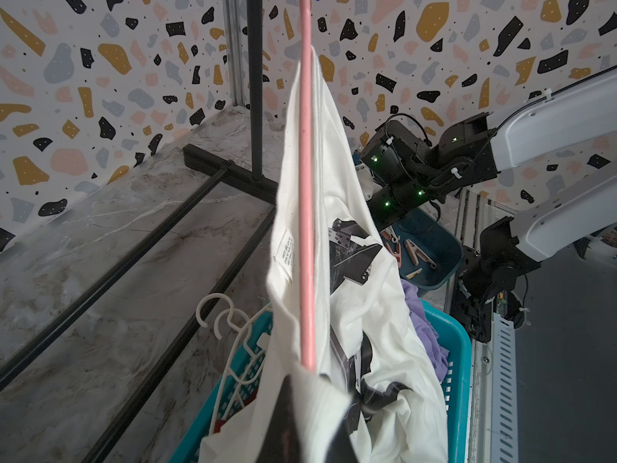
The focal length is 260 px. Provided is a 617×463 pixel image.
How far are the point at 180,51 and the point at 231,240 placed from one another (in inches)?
18.08

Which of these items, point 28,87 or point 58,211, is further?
point 58,211

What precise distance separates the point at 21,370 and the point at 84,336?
0.070 m

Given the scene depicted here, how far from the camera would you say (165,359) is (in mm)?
365

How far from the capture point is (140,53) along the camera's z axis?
0.553 m

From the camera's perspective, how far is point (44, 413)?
31.6 cm

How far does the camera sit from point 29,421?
1.015ft

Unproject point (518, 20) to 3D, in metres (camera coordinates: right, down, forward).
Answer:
(0.396, -0.373, 0.503)

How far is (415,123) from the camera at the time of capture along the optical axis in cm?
68.3

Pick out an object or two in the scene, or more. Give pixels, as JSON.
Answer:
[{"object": "single pink wire hanger", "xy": [306, 201]}]

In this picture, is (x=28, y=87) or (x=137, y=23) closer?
(x=28, y=87)

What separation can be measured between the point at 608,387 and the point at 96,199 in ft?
3.332

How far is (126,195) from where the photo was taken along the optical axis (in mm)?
544

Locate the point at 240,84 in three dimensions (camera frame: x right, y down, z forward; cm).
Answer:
(-20.5, -41.6, 80.6)

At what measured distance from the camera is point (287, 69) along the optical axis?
730 mm

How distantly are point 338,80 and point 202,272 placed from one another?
1.869 ft

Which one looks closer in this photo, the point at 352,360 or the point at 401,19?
the point at 352,360

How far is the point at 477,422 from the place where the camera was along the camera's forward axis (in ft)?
1.249
